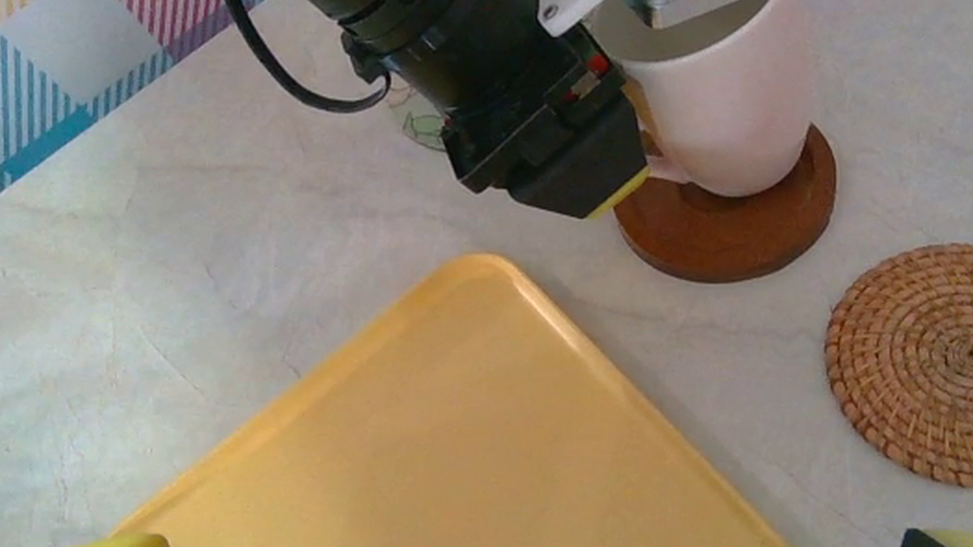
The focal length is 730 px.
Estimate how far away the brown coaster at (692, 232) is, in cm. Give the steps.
True span ~ 9.9 cm
Edges: (634, 251), (835, 185)
Apparent span = sqrt((835 - 634)**2 + (251 - 185)**2) = 212 px
Distance = focal length * true span / apparent span = 730 * 9.9 / 212 = 34.1 cm
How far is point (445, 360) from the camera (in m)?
0.368
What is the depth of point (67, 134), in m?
0.644
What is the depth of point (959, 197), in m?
0.331
